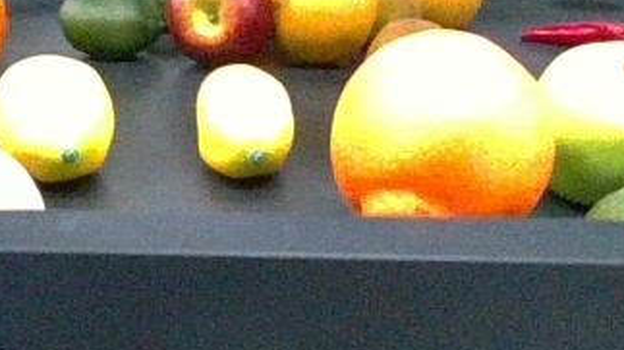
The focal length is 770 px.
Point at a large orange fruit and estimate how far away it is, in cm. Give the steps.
Location: (443, 126)
Opposite edges: (333, 120), (545, 120)
Size in the image = 545 - 333 = 212 px
Physical size ~ 8.4 cm
Depth = focal length * physical size / size in the image = 770 * 8.4 / 212 = 30.5 cm
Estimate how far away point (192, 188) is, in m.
0.401
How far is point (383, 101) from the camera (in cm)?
30.0
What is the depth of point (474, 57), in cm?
30.0
